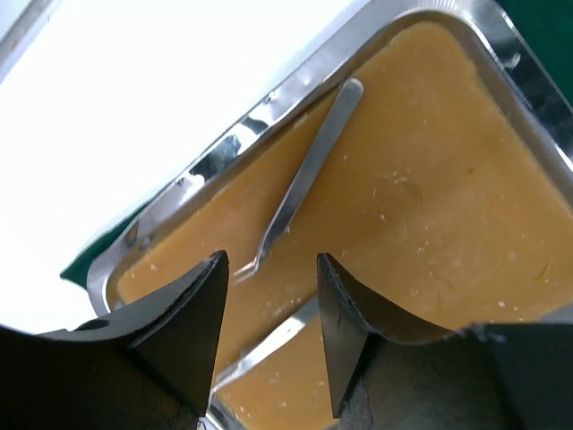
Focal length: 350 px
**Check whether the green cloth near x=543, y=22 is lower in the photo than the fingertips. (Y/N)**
N.

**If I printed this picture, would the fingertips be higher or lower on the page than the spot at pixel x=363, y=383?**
Higher.

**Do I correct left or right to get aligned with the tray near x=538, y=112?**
Right.

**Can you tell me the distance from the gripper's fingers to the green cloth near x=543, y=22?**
0.149 meters.

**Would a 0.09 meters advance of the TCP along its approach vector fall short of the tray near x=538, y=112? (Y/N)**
N.

